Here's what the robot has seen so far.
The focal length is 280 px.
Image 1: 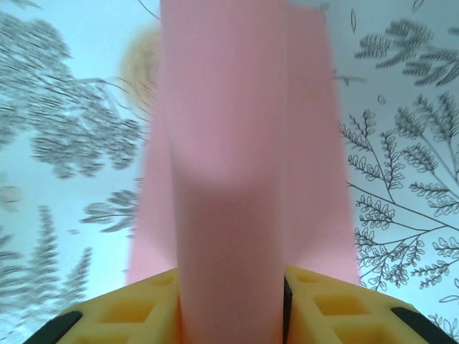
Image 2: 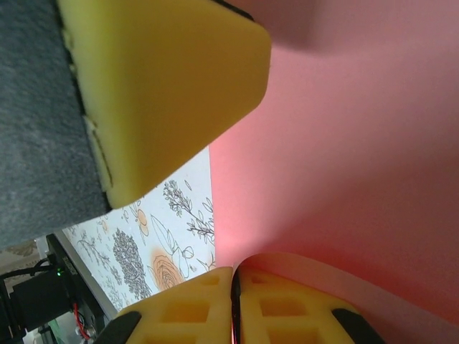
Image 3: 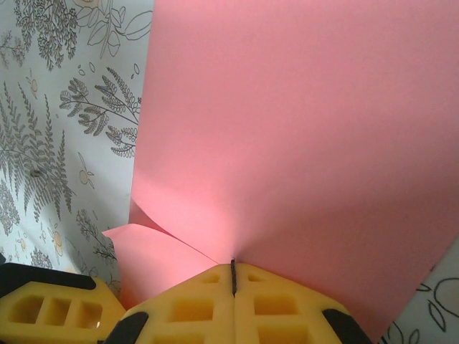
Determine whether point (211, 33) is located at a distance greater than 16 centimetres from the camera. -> No.
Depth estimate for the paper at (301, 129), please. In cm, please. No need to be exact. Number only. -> 7
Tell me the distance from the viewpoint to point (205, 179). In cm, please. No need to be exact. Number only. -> 10
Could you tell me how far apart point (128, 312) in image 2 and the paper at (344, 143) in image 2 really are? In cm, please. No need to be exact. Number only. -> 6
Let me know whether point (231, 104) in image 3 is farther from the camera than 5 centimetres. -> Yes.
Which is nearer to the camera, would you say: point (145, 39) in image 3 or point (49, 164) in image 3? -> point (145, 39) in image 3
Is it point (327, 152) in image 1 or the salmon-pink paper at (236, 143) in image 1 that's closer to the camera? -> salmon-pink paper at (236, 143) in image 1
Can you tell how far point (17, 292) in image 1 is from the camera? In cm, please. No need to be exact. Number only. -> 13
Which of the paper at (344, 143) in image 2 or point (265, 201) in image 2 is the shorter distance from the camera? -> paper at (344, 143) in image 2
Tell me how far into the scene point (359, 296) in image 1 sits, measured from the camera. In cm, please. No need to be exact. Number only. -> 7
